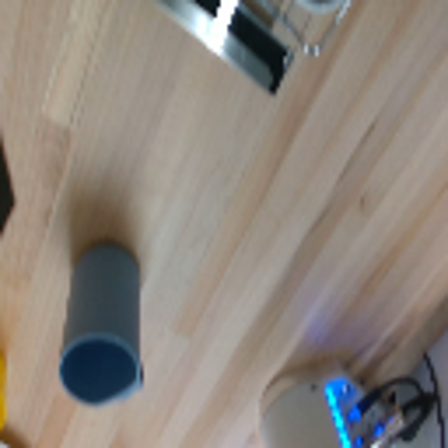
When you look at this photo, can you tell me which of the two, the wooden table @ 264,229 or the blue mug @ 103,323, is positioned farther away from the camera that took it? the wooden table
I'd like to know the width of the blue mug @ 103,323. 6.7 centimeters
